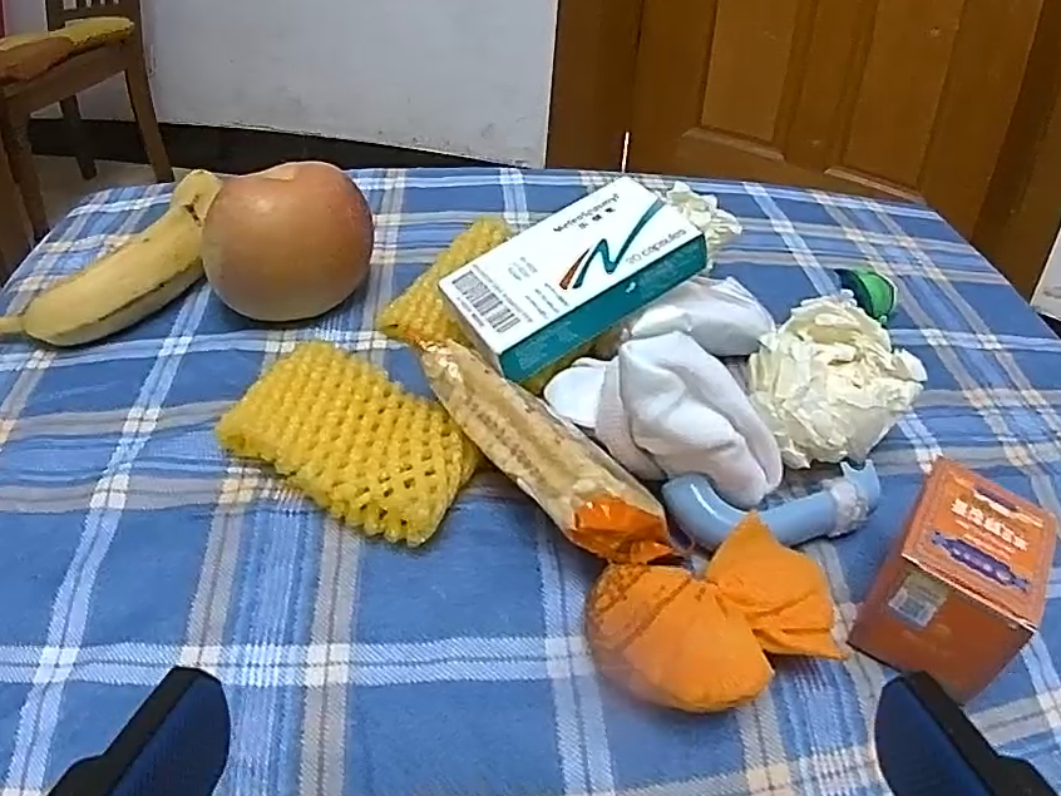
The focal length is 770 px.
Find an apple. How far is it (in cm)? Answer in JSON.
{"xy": [289, 240], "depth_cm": 27.1}
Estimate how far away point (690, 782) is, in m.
0.180
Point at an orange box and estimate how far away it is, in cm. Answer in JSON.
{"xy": [957, 578], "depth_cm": 17.8}
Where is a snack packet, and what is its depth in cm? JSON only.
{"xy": [537, 446], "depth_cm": 21.7}
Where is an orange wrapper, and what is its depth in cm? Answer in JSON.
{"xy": [700, 622], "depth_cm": 18.4}
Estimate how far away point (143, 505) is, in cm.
22.8
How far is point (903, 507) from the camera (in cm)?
25.6
